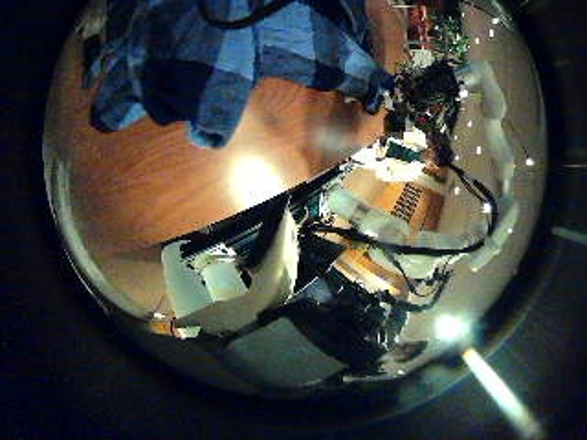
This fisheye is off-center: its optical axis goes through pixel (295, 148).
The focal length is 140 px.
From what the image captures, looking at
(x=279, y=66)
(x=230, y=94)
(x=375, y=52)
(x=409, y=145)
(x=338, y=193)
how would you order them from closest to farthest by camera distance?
(x=230, y=94) → (x=279, y=66) → (x=375, y=52) → (x=338, y=193) → (x=409, y=145)

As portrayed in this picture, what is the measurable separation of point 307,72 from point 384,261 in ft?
1.65

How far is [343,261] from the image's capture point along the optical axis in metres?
3.51

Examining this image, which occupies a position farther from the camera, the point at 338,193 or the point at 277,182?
the point at 338,193

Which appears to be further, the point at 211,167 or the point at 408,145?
the point at 408,145

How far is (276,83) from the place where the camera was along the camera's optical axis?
183mm

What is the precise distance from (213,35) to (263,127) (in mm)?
130

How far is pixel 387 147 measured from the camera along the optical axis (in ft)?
3.39

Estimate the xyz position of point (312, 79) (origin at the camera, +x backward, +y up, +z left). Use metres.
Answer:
(-0.199, 0.106, -0.026)

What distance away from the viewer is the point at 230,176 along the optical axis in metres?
0.18

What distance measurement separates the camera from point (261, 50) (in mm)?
135

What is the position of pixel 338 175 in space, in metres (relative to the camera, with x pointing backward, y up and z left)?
(-0.501, -0.099, -0.160)

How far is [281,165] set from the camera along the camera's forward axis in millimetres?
242

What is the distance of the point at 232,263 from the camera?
0.922 feet

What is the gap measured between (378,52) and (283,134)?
1.357ft

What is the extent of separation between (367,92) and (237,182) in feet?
1.07

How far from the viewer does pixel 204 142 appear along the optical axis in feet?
0.44

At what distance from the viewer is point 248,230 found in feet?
1.02

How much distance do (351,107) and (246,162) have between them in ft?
0.90

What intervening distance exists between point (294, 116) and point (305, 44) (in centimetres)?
10.9

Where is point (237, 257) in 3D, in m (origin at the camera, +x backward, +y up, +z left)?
(-0.307, -0.308, 0.164)

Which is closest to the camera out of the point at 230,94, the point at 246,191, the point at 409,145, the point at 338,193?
the point at 230,94

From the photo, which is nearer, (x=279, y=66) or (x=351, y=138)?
(x=279, y=66)
